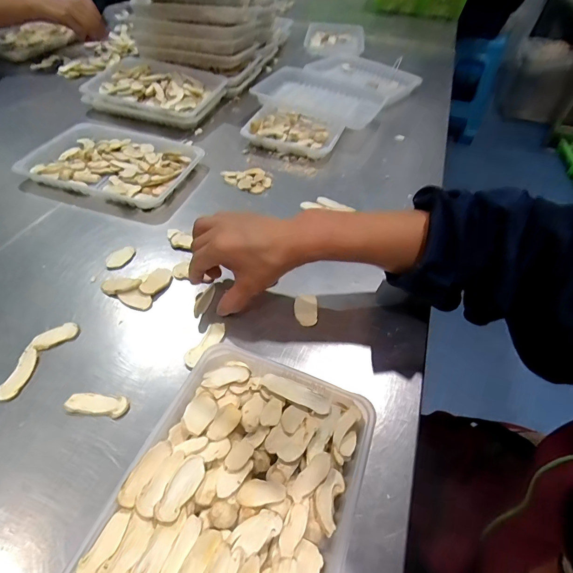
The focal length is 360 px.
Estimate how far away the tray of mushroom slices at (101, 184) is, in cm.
55.6
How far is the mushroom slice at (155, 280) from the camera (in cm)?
40.8
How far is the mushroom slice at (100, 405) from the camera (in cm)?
31.1
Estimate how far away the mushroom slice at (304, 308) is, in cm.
39.2
